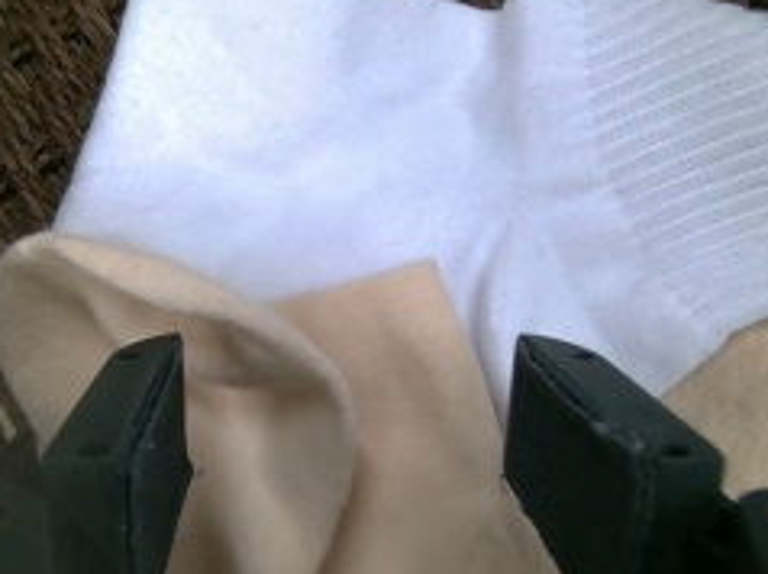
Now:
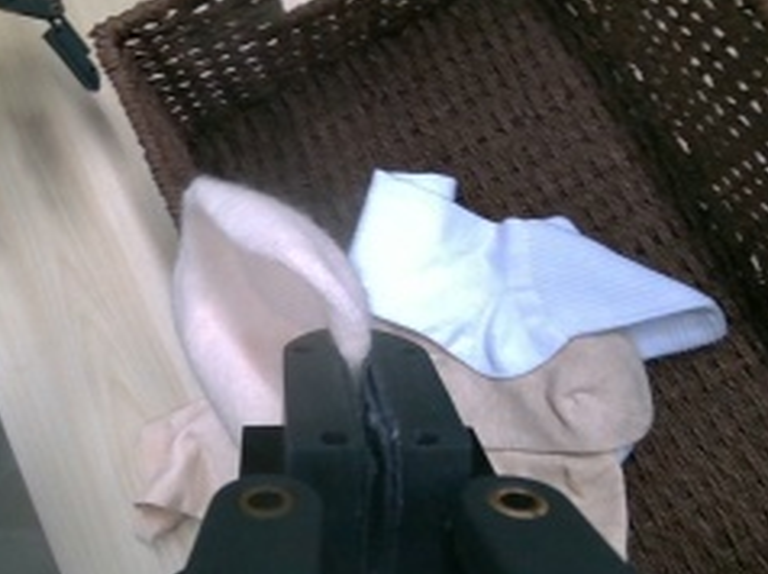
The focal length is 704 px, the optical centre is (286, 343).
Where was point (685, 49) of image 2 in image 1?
out of view
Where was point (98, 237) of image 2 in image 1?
out of view
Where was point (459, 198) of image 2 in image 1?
out of view
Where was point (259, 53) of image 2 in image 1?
out of view
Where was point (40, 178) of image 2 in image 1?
out of view
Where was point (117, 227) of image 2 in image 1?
out of view
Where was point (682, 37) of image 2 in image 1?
out of view
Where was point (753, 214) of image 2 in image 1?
out of view
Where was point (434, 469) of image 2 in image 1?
on the gripper
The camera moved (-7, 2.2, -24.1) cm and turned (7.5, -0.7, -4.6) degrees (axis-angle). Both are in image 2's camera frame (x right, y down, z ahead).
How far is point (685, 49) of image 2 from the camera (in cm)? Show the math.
Match in image 1: out of view, so can't triangulate
Depth ≈ 34.7 cm
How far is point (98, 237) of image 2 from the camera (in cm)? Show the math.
Match in image 1: out of view, so can't triangulate
Depth ≈ 43.0 cm
